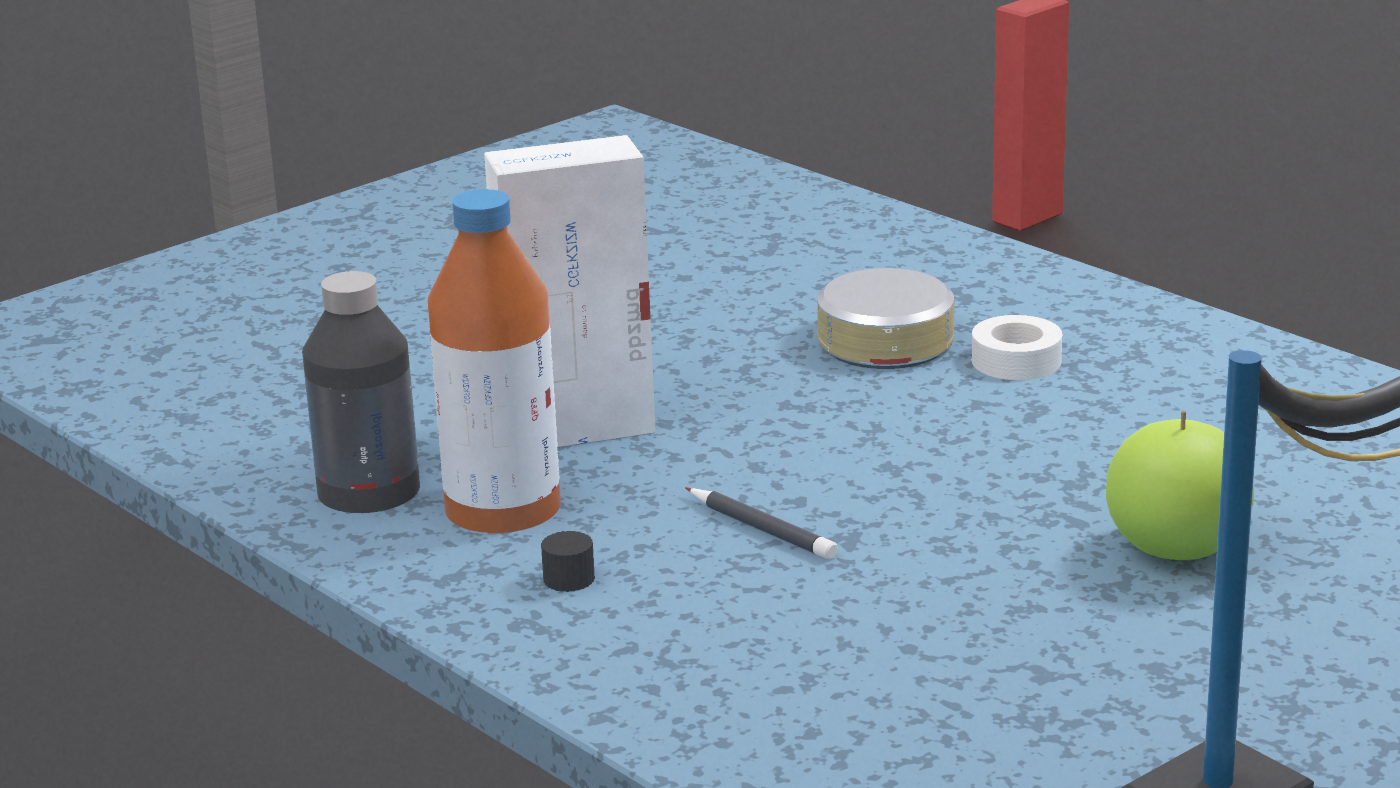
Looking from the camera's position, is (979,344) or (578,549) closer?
(578,549)

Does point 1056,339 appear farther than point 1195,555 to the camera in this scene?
Yes

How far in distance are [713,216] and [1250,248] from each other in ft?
6.29

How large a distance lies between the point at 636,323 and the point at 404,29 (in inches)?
127.69

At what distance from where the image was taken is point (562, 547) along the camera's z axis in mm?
1359

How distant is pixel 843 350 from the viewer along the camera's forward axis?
1.60 meters

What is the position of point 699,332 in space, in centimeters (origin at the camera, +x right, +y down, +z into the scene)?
(0.0, -3.9, 165.6)

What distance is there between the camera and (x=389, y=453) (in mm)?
1438

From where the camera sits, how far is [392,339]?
142.4cm

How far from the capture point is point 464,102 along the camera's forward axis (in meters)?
4.27

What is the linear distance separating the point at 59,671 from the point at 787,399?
53.24 inches

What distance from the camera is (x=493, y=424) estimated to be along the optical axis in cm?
139.3

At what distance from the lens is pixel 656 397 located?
1571 mm

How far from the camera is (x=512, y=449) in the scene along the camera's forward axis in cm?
140.1

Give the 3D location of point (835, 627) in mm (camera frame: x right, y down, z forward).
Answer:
(69, 118, 1319)

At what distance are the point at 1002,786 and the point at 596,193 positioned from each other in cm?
44.1
